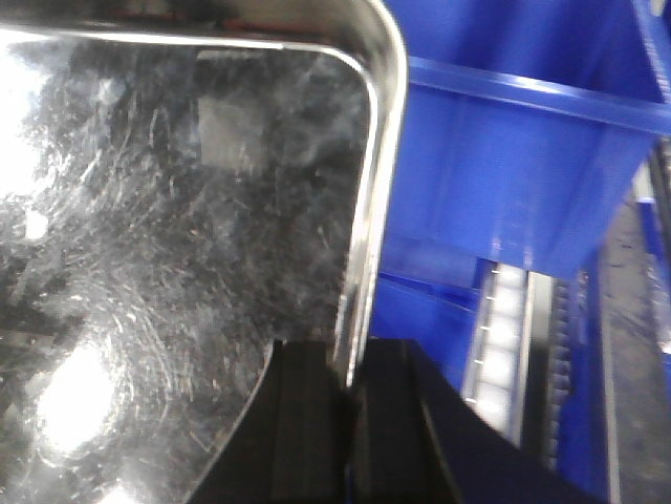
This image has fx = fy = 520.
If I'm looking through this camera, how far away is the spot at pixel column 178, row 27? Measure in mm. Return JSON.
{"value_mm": 184}
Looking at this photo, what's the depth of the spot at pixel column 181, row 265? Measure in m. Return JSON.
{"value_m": 0.151}
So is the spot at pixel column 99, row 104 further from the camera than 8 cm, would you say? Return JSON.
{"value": true}
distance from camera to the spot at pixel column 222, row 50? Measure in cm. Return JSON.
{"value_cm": 16.9}
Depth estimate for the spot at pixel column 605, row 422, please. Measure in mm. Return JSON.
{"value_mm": 350}
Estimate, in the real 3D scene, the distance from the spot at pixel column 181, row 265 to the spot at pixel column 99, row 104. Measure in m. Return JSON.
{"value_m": 0.064}
